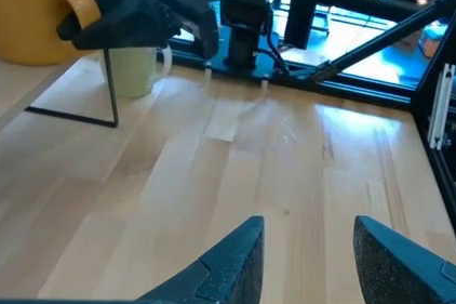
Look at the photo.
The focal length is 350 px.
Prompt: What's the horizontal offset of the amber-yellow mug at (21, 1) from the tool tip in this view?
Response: Left by 23.0 cm.

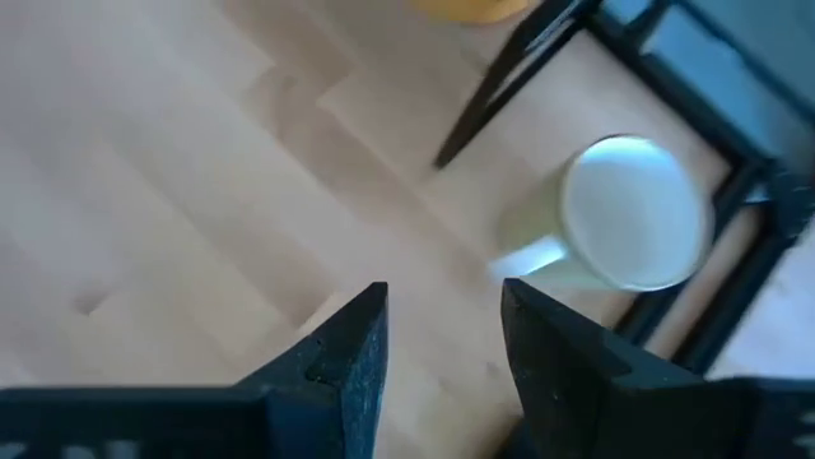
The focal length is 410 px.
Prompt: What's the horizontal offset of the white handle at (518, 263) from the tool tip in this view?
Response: Right by 5.6 cm.

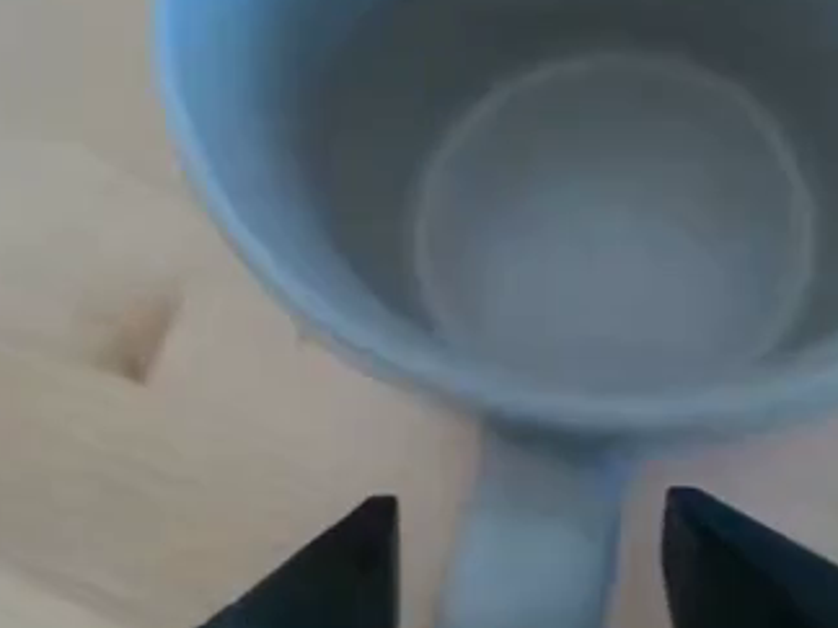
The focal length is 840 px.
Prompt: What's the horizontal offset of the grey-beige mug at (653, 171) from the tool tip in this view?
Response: Right by 2.7 cm.

